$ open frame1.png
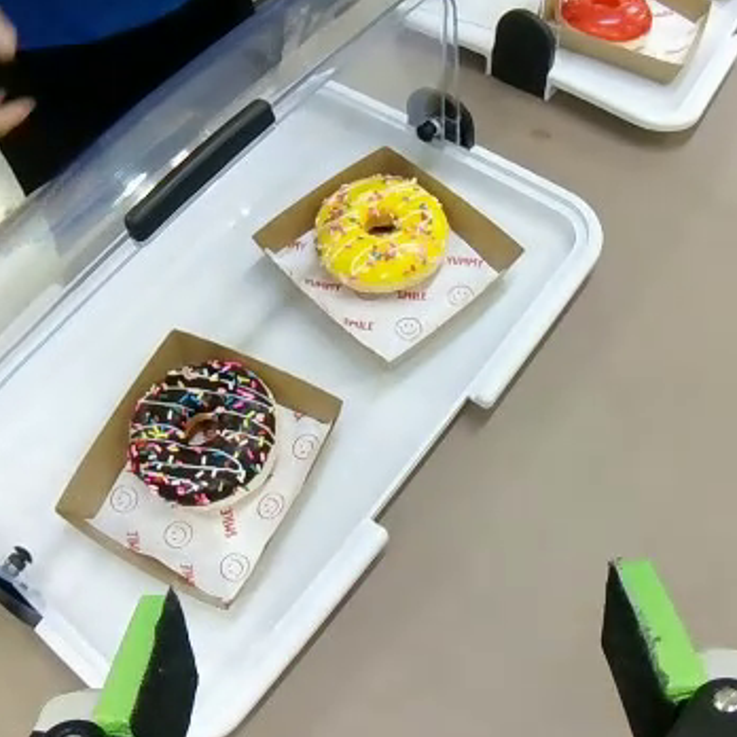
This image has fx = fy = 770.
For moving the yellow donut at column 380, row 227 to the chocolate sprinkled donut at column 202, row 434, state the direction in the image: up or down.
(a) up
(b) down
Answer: (b) down
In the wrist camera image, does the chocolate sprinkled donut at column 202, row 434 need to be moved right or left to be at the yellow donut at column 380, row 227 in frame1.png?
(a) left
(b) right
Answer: (b) right
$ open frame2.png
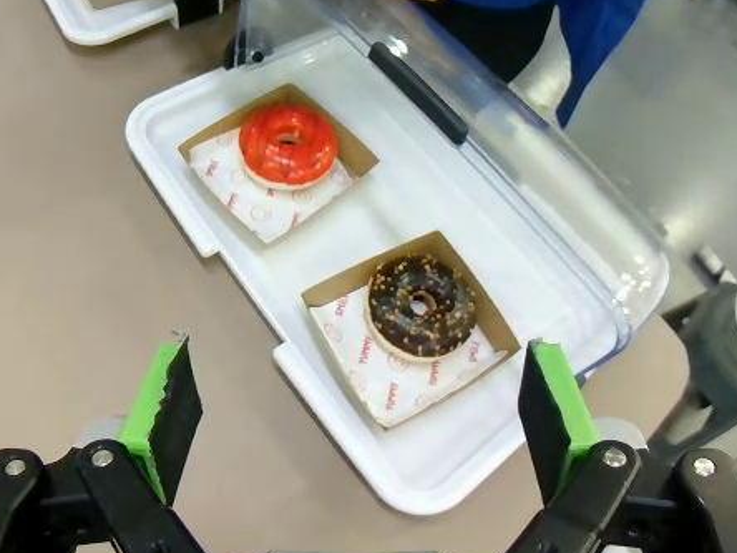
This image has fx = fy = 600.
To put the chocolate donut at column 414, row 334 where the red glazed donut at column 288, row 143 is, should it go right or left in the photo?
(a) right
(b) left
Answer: (b) left
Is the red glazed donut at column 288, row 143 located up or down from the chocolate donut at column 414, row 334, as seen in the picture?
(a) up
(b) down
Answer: (a) up
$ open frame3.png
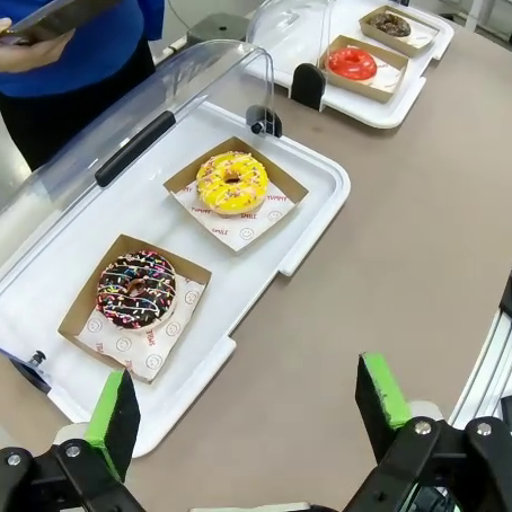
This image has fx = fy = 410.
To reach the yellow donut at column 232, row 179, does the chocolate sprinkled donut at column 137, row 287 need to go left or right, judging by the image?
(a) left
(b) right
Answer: (b) right
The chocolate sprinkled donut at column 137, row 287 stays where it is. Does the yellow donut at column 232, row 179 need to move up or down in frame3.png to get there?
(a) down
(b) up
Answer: (a) down
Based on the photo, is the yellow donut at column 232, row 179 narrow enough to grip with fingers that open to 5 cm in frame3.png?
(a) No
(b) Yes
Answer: (a) No
